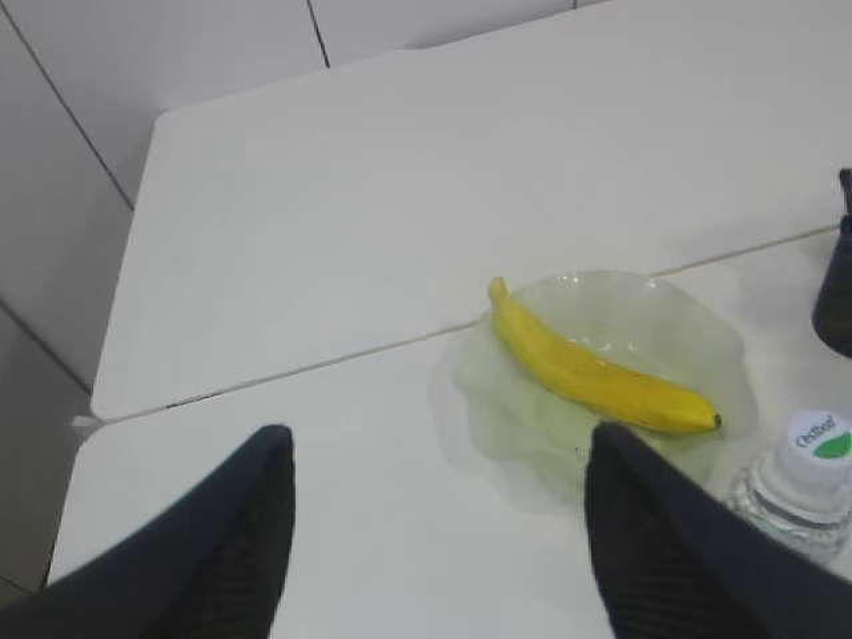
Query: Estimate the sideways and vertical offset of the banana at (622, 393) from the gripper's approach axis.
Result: 5.7in to the right / 7.0in down
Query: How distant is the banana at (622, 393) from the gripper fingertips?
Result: around 16.3in
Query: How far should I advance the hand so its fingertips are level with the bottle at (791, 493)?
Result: around 6.5in
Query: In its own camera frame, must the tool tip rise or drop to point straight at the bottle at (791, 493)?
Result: down
